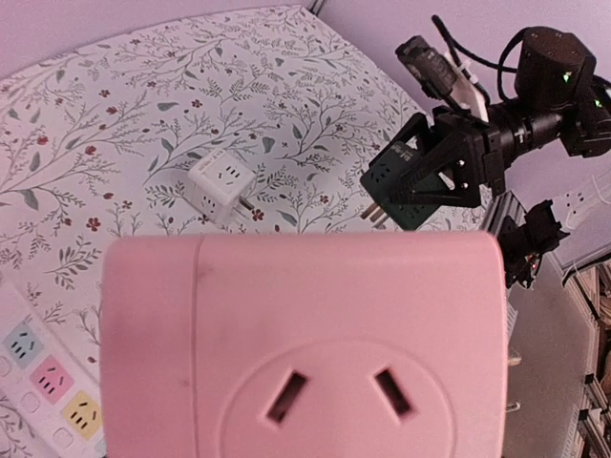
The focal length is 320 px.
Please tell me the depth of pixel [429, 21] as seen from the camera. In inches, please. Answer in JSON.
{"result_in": 25.2}

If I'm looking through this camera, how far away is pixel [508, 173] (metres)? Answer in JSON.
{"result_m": 0.730}

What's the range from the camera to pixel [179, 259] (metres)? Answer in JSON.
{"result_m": 0.044}

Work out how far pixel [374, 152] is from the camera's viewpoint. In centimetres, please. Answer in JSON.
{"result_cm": 55.5}

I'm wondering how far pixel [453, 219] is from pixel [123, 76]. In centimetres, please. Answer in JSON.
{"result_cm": 61.7}

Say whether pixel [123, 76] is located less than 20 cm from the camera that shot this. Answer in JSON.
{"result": false}

